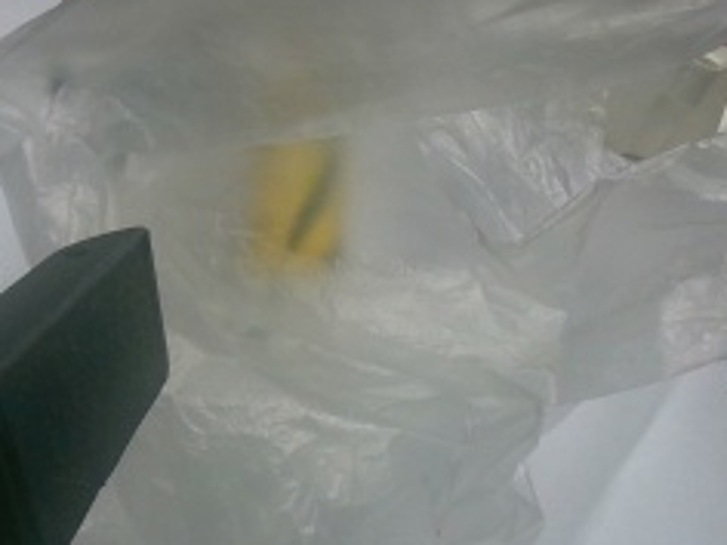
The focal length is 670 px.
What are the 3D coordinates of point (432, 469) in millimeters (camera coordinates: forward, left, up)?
(230, -24, -68)

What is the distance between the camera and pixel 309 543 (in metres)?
0.204

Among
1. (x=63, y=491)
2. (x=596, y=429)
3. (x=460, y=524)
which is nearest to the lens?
(x=63, y=491)

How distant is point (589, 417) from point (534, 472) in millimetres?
42

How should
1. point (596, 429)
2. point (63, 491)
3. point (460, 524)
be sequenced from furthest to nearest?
point (596, 429)
point (460, 524)
point (63, 491)

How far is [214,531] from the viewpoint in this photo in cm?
20.0

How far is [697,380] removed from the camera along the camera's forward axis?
0.301 metres

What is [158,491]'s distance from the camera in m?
0.204

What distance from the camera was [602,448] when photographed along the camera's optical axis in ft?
0.852

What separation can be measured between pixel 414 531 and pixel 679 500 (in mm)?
111

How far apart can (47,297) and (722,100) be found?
416 mm

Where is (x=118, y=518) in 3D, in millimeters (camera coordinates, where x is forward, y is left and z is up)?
(198, 71, -72)

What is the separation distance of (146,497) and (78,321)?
0.471 feet

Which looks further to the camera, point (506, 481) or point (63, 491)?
point (506, 481)

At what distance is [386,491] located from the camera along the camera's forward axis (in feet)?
0.723

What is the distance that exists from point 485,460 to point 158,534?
0.112 meters

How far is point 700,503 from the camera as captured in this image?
0.824 ft

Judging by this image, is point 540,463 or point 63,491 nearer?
point 63,491

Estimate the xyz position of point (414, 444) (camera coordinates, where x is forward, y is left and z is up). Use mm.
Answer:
(233, -18, -60)

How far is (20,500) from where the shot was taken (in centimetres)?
6.7

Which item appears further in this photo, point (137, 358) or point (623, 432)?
point (623, 432)

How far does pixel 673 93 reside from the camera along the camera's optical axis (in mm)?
398

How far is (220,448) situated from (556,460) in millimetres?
125
